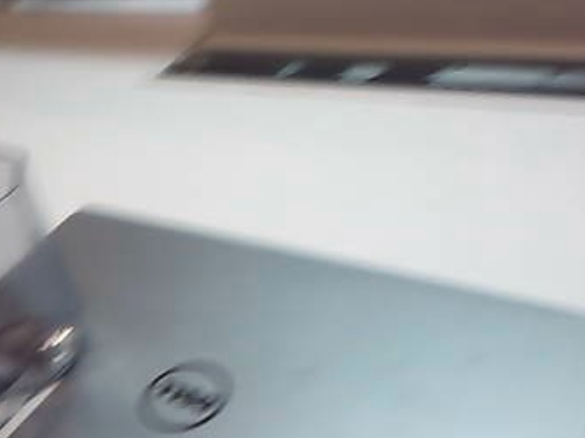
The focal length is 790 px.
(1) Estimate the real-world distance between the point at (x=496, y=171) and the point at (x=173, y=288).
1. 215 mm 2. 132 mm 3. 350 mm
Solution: 1
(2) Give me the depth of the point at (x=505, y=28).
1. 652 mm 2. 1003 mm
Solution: 1
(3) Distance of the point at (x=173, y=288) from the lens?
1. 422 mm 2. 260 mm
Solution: 1
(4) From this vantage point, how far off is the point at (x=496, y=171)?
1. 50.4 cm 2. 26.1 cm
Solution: 1
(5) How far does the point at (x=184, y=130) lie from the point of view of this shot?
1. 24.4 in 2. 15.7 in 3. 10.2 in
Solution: 1
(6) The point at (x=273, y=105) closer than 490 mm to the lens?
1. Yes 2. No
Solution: 2
